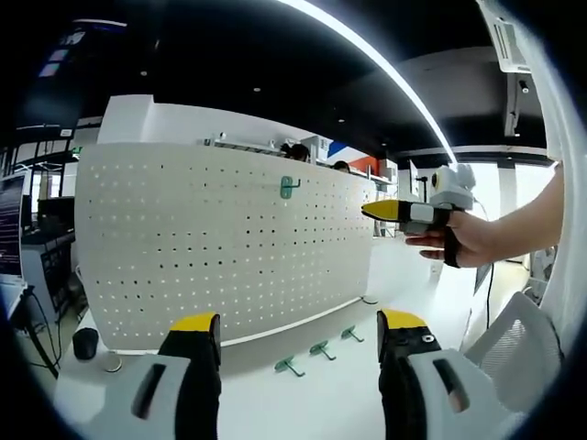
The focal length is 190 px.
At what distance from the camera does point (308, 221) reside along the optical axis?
410mm

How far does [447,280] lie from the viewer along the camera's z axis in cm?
64.7

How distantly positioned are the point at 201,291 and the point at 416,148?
5333 millimetres

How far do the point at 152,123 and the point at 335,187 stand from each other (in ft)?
9.452

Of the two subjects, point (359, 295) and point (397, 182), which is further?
point (397, 182)

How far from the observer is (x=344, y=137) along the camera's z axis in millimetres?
3677

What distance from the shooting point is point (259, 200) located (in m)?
0.340

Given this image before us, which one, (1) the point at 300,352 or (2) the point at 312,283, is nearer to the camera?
(1) the point at 300,352

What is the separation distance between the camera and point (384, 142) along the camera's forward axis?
381.6cm

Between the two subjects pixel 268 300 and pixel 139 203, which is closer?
pixel 139 203

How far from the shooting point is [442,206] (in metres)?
0.210

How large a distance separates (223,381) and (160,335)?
0.139 meters

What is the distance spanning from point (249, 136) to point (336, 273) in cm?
286.5

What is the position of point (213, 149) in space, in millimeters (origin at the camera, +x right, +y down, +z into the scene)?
(-136, -121, 281)

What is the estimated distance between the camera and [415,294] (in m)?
0.560

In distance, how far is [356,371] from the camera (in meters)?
0.256

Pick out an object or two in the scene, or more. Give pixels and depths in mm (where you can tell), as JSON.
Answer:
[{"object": "worktop", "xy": [302, 404]}, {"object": "white pegboard", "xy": [211, 247], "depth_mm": 297}]

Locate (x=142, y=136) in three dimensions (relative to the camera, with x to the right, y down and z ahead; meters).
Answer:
(-2.007, -1.146, 1.736)
